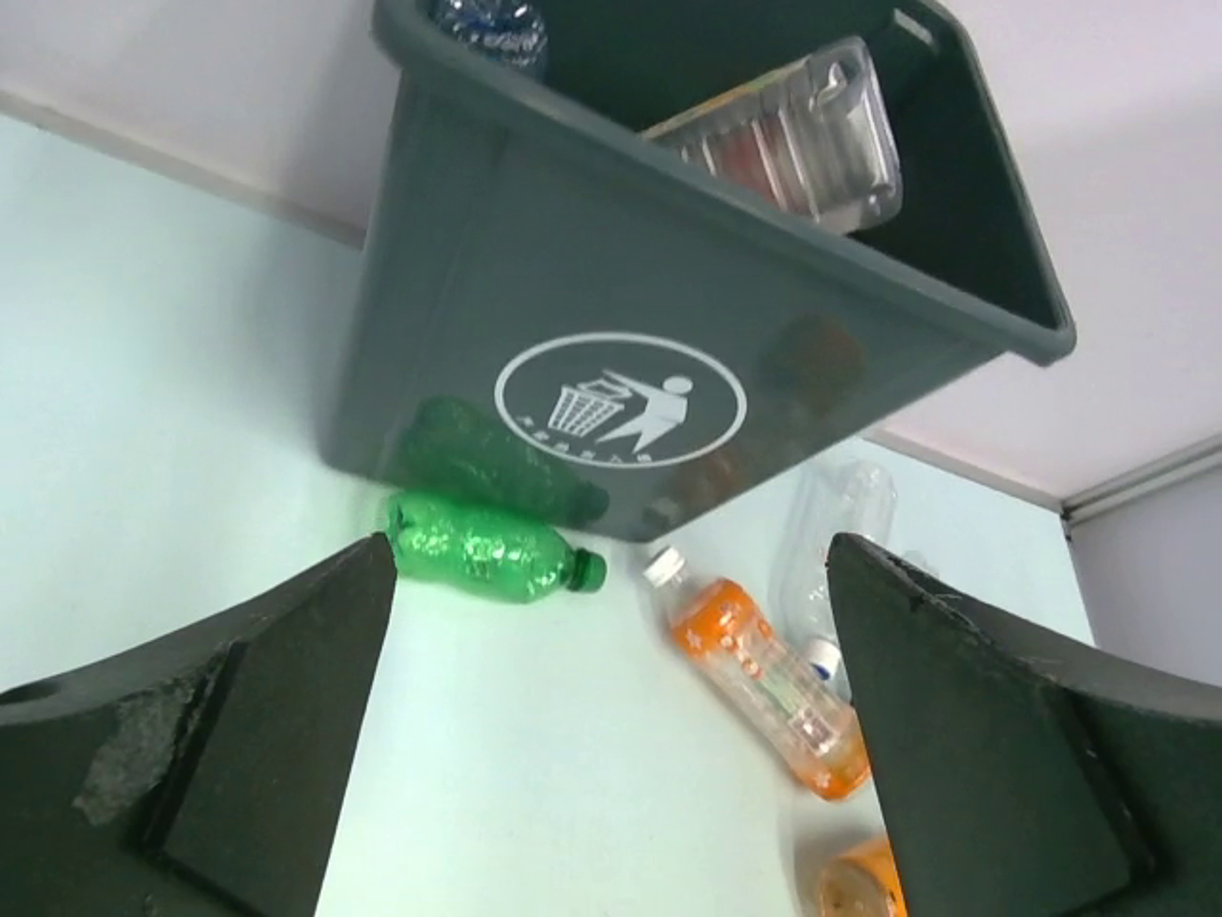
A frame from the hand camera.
How wide does the green bottle seen at (503, 554) measure, in inches? Digits only.
2.2

How wide does the orange bottle seen at (722, 631) measure, in inches? Digits only.
2.3

Which is the closer of the two, the orange bottle seen at (722, 631) or the bin seen at (600, 342)?
bin

camera to the green bottle seen at (503, 554) distance pls
Measure in inches. Digits only.
19.2

Let me know the length of the orange bottle seen at (722, 631). Measure in inches. Digits only.
8.6

